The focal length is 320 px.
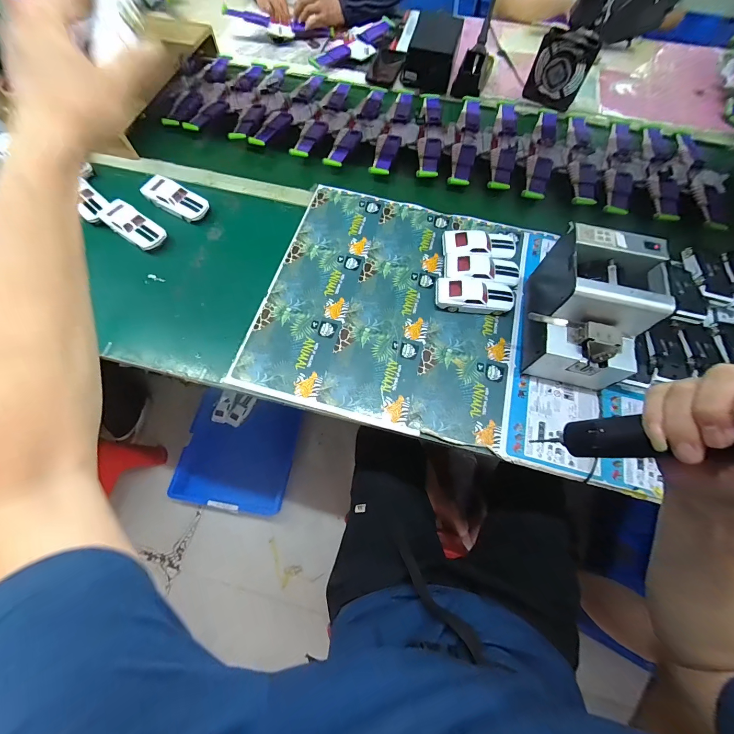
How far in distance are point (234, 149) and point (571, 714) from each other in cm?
110.6

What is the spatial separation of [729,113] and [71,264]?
147.0 centimetres

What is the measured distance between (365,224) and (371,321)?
22.4cm

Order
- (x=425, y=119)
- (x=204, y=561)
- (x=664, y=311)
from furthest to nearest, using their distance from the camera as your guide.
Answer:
(x=204, y=561), (x=425, y=119), (x=664, y=311)

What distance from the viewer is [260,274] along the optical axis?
582 millimetres

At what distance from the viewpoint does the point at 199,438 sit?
3.801ft

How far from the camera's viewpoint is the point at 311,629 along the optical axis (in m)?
0.96

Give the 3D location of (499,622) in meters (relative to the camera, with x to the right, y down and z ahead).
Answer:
(0.192, 0.372, 0.460)

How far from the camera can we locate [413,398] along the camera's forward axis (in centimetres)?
49.2

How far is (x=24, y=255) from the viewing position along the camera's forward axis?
0.20m

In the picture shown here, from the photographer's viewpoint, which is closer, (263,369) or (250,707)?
(250,707)

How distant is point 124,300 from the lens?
1.806ft

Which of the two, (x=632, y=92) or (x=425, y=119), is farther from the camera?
(x=632, y=92)

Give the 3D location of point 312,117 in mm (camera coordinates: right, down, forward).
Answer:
(-127, -579, 734)

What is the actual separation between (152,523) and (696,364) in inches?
57.55

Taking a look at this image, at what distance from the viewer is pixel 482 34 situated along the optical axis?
75.6 centimetres

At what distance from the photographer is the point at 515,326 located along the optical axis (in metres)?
0.55

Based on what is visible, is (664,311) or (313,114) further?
(313,114)

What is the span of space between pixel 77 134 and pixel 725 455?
0.51 m

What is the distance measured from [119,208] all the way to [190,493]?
0.92 m

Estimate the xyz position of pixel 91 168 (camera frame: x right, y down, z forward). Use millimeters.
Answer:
(-572, -413, 658)

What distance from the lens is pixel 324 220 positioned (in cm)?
63.0

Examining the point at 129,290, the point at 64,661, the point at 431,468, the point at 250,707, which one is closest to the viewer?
the point at 64,661
